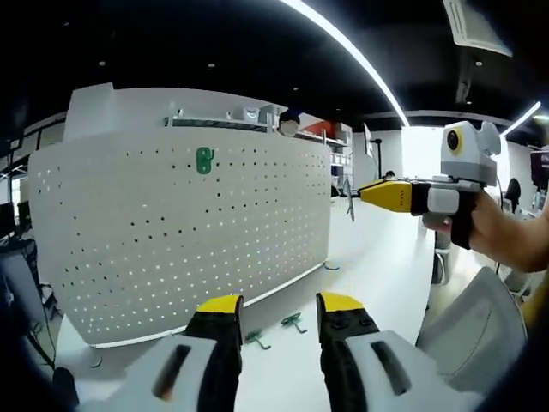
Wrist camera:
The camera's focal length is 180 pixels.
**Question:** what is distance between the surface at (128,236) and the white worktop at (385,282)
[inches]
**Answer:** Just about 23.2 in.

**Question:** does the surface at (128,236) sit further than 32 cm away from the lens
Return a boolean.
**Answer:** false

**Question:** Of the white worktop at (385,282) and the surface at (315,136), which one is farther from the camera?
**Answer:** The surface at (315,136) is the more distant one.

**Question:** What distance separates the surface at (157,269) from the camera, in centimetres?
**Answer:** Approximately 23.8 cm.

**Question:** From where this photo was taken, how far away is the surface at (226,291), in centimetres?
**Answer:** 33.4 cm from the camera.

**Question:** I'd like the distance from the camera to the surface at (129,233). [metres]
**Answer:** Around 0.204 m.

